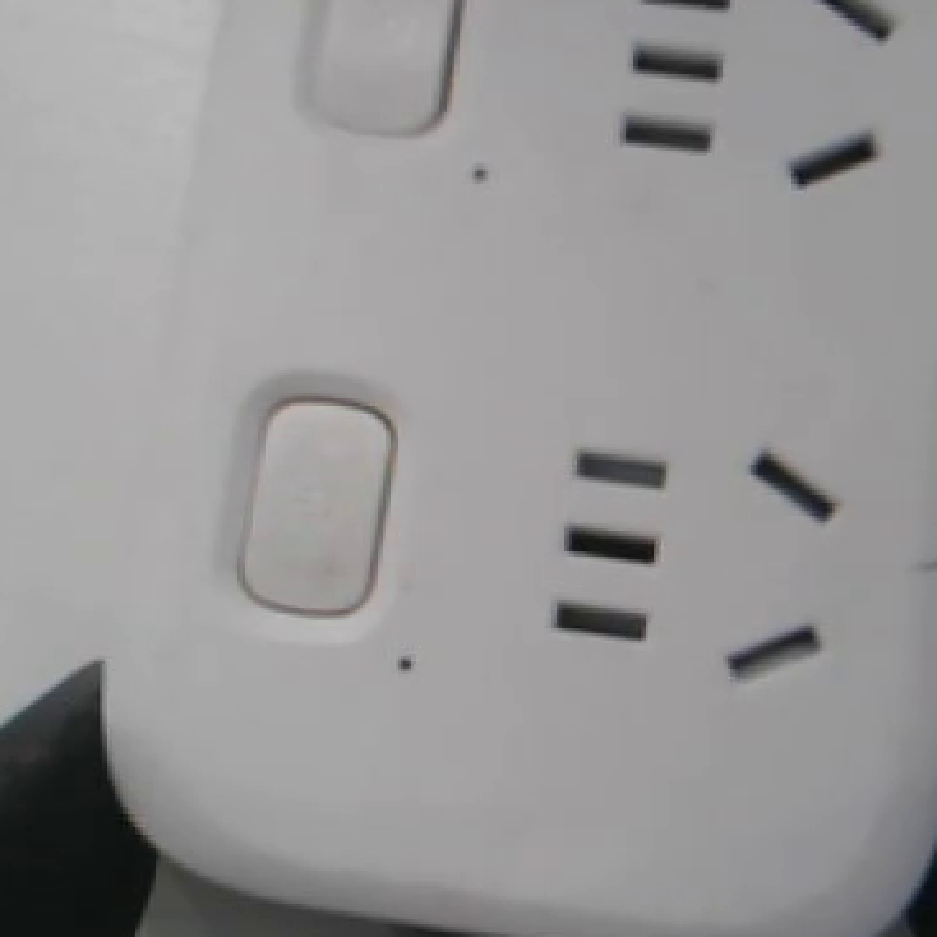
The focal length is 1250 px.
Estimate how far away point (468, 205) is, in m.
0.10
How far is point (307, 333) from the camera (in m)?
0.10
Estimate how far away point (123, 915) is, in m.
0.11
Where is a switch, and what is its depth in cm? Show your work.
Pixel: (384, 42)
Edge pixels: (323, 26), (454, 46)
Apparent span = √((454 − 323)² + (46 − 26)²) = 133 px
True span ≈ 1.1 cm
Distance = focal length × true span / apparent span = 1250 × 1.1 / 133 = 10.3 cm
